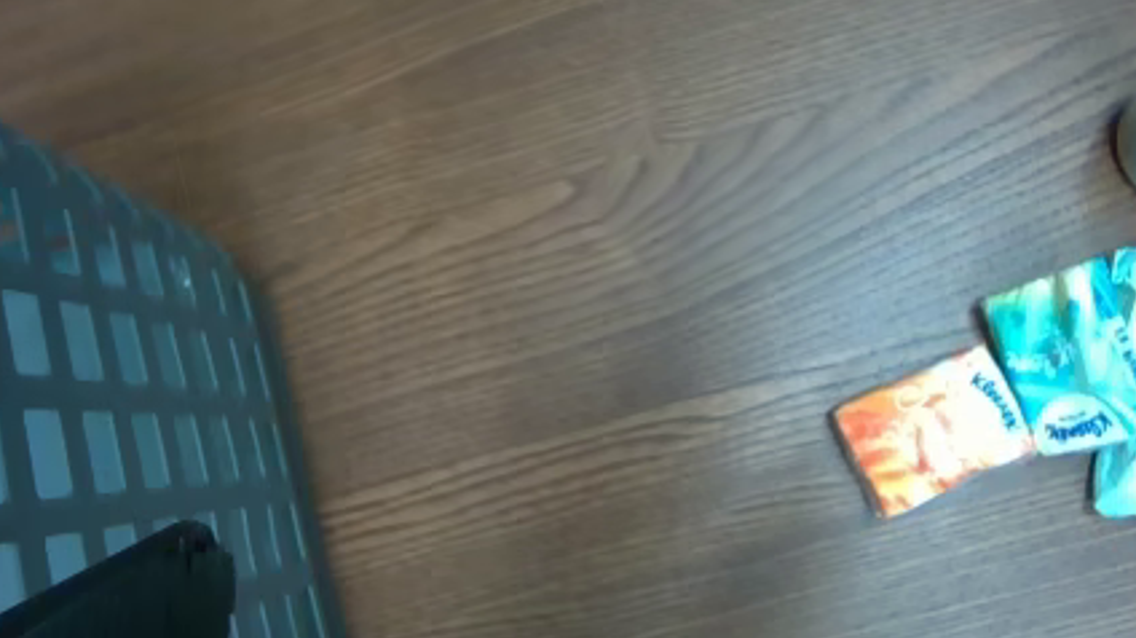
measured depth of the orange packet - 37cm.
the orange packet span - 7cm.
width of the orange packet - 5cm.
